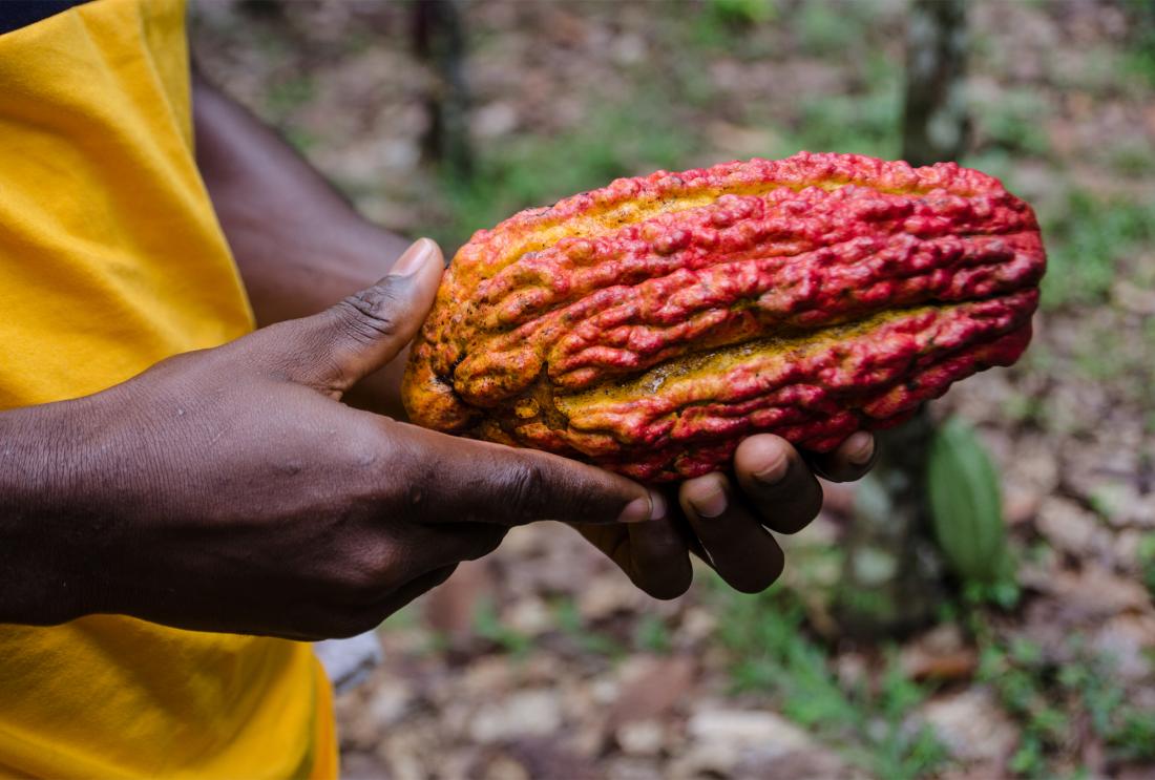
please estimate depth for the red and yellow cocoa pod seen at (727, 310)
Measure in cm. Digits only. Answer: 46.8
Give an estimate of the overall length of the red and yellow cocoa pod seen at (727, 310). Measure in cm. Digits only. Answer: 19.5
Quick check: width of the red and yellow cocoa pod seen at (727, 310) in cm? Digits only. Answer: 8.1
